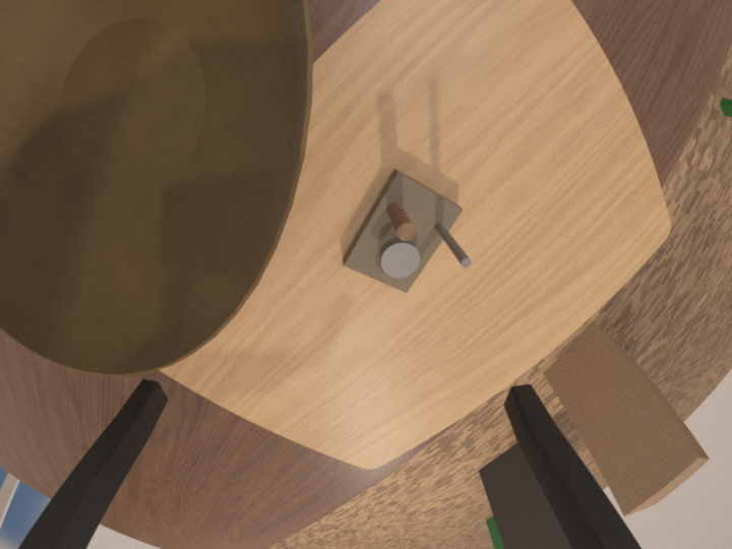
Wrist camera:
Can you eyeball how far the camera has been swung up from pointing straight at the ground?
30 degrees
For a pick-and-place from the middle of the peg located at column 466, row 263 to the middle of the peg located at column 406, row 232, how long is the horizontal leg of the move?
1.2 inches
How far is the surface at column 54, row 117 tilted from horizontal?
36 degrees
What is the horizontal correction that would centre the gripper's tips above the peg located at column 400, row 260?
2.0 inches
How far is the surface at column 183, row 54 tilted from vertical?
90 degrees
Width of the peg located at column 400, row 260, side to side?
1.0 inches
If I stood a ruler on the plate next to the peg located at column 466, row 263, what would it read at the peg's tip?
2.0 inches
